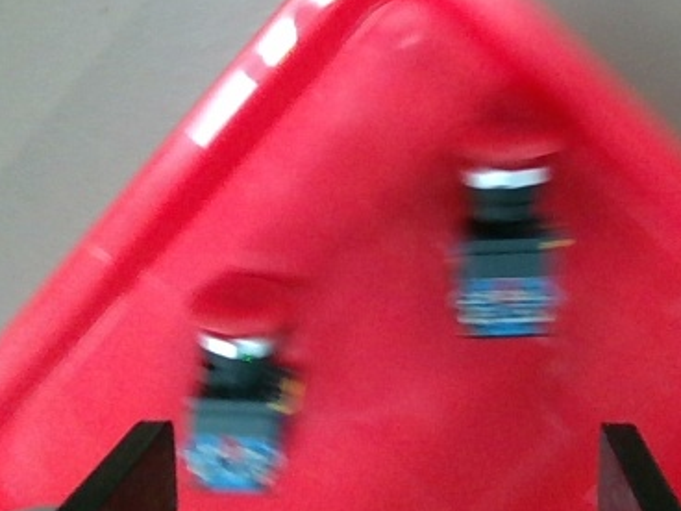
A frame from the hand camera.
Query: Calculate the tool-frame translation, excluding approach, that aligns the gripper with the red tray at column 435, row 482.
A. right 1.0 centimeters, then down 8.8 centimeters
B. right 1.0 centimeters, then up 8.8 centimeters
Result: A
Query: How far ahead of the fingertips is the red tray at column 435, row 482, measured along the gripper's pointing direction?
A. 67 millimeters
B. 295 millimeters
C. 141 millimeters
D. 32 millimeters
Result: C
